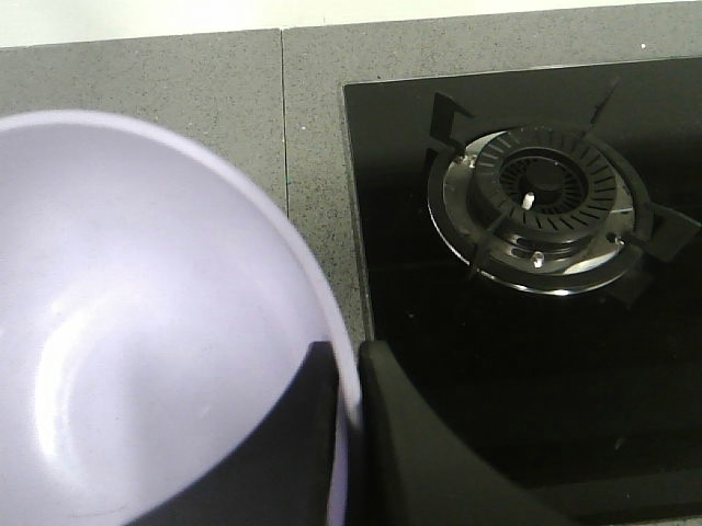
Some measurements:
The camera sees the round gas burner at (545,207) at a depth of 423 mm.
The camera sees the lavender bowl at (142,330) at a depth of 157 mm.
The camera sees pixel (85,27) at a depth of 590 mm.
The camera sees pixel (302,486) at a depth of 66 mm.
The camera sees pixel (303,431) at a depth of 81 mm.
